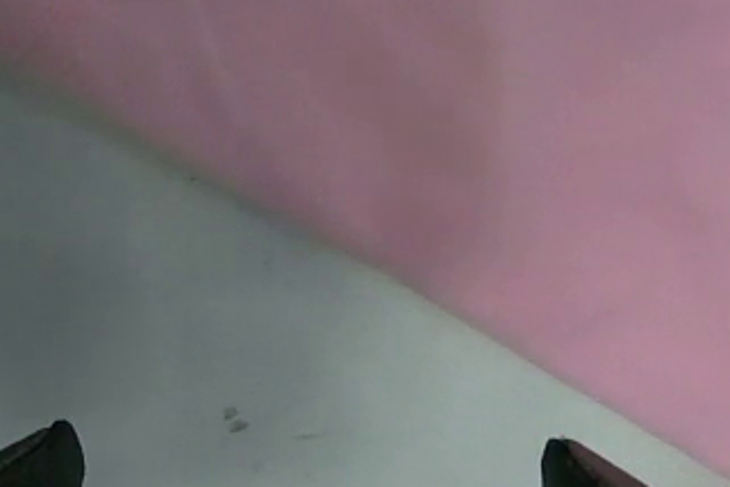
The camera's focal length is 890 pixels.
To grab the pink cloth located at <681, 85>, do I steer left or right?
right
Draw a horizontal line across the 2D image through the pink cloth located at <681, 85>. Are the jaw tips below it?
yes
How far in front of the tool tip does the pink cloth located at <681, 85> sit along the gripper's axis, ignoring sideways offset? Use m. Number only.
0.109
